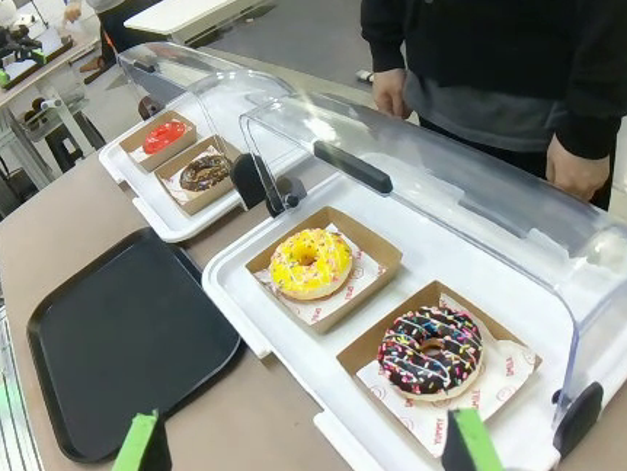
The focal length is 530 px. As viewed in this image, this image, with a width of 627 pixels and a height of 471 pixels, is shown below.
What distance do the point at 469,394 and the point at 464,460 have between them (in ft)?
1.12

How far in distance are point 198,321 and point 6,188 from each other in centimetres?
228.7

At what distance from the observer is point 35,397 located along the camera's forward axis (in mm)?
606

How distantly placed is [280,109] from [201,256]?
0.24 metres

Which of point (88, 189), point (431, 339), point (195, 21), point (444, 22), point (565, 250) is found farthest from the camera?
point (195, 21)

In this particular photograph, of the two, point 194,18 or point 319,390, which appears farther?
point 194,18

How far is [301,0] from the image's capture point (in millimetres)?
4286

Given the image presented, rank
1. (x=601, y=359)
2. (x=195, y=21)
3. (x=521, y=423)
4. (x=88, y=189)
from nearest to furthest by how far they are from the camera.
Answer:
1. (x=601, y=359)
2. (x=521, y=423)
3. (x=88, y=189)
4. (x=195, y=21)

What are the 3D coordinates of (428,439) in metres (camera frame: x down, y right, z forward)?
(0.171, 0.098, 0.412)

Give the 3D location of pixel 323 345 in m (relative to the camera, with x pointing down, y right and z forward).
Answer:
(0.112, 0.011, 0.529)

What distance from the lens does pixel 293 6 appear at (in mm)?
4244

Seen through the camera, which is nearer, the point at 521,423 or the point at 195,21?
the point at 521,423

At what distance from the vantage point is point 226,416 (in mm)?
507

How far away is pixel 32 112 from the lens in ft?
7.21

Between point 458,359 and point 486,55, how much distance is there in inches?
16.59

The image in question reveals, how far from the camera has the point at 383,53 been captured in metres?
0.82

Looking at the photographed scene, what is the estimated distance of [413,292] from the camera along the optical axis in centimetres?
54.4

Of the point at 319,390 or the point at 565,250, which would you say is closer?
the point at 565,250

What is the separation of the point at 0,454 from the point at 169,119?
73.6 cm

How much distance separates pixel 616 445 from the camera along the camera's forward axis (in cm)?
36.2

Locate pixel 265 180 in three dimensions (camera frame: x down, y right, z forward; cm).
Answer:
(-6.8, -5.9, 65.1)

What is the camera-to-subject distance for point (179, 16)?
1.70 m

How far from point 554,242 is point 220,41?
428.5cm
